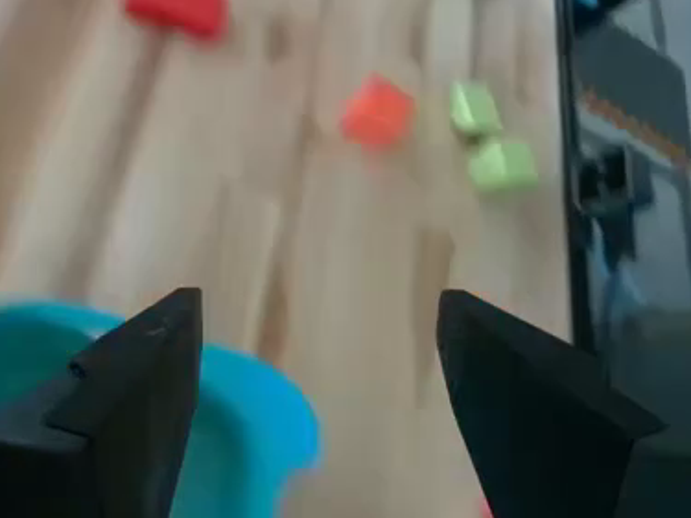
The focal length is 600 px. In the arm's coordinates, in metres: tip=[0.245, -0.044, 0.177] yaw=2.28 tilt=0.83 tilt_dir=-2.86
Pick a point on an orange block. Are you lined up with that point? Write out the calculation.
Orange block: pixel (376, 118)
Where the gripper would land, going straight down: (125, 402)
Error right in the picture ≈ 0.132 m
Error up in the picture ≈ 0.170 m
Picture right, in the arm's axes = (cos(yaw), sin(yaw)) = (cos(2.28), sin(2.28)) = (-0.651, 0.759)
Picture up, in the arm's axes = (-sin(yaw), cos(yaw)) = (-0.759, -0.651)
Move = error right × picture right + error up × picture up = 0.132 × (-0.651, 0.759) + 0.170 × (-0.759, -0.651) = (-0.215, -0.010) m
Target = tip + move = (0.245, -0.044) + (-0.215, -0.010) = (0.030, -0.054) m
Length of the move = √((-0.215)² + (-0.010)²) = 0.215 m
Lined up (within 0.02 m)? 0.215 ≥ 0.02, so no
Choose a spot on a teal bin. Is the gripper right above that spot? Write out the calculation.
Teal bin: pixel (255, 424)
Where the gripper would land, going straight down: (125, 402)
Error right in the picture ≈ 0.050 m
Error up in the picture ≈ -0.010 m
Picture right, in the arm's axes = (cos(yaw), sin(yaw)) = (cos(2.28), sin(2.28)) = (-0.651, 0.759)
Picture up, in the arm's axes = (-sin(yaw), cos(yaw)) = (-0.759, -0.651)
Move = error right × picture right + error up × picture up = 0.050 × (-0.651, 0.759) + (-0.010) × (-0.759, -0.651) = (-0.025, 0.044) m
Target = tip + move = (0.245, -0.044) + (-0.025, 0.044) = (0.220, 0.000) m
Length of the move = √((-0.025)² + 0.044²) = 0.051 m
Lined up (within 0.02 m)? 0.051 ≥ 0.02, so no
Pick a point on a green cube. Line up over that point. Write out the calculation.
Green cube: pixel (503, 170)
Where the gripper would land, going straight down: (125, 402)
Error right in the picture ≈ 0.229 m
Error up in the picture ≈ 0.154 m
Picture right, in the arm's axes = (cos(yaw), sin(yaw)) = (cos(2.28), sin(2.28)) = (-0.651, 0.759)
Picture up, in the arm's axes = (-sin(yaw), cos(yaw)) = (-0.759, -0.651)
Move = error right × picture right + error up × picture up = 0.229 × (-0.651, 0.759) + 0.154 × (-0.759, -0.651) = (-0.266, 0.074) m
Target = tip + move = (0.245, -0.044) + (-0.266, 0.074) = (-0.021, 0.030) m
Length of the move = √((-0.266)² + 0.074²) = 0.276 m
Lined up before moving (within 0.02 m)? 0.276 ≥ 0.02, so no
